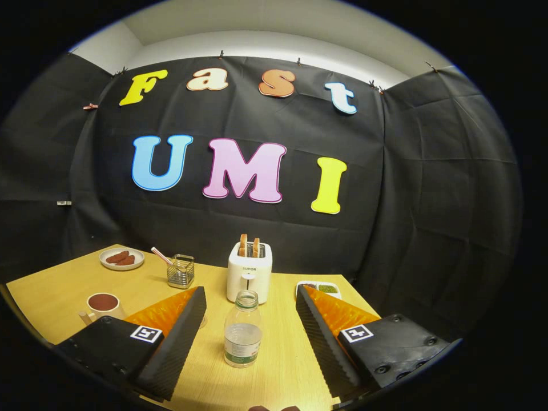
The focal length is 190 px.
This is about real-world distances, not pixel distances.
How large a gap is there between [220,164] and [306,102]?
0.608 m

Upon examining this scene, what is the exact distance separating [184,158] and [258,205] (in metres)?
0.428

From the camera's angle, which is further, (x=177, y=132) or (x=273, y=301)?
(x=177, y=132)

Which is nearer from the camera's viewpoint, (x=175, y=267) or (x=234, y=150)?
(x=175, y=267)

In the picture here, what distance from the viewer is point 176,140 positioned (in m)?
0.764

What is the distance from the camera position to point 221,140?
2.606 ft

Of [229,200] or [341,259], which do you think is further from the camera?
[341,259]

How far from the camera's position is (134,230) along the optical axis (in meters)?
0.752

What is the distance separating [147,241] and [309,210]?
32.14 inches

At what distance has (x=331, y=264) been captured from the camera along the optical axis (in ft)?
2.943

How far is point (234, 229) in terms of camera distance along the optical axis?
80.5cm

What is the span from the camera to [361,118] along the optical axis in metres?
0.907

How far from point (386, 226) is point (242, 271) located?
0.823 metres

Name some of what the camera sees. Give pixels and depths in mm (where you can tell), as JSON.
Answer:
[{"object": "white toaster", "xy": [249, 274], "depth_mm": 460}, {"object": "clear plastic bottle", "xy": [242, 331]}, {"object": "wire holder", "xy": [181, 273]}, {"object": "wooden table", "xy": [54, 293]}, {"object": "cream cup", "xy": [101, 306]}]

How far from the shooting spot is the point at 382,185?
92.6cm

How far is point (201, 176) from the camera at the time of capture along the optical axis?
782 millimetres

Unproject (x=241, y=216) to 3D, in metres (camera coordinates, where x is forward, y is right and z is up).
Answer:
(0.808, -0.143, -0.053)

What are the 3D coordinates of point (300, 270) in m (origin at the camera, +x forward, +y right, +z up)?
(0.866, 0.137, -0.363)
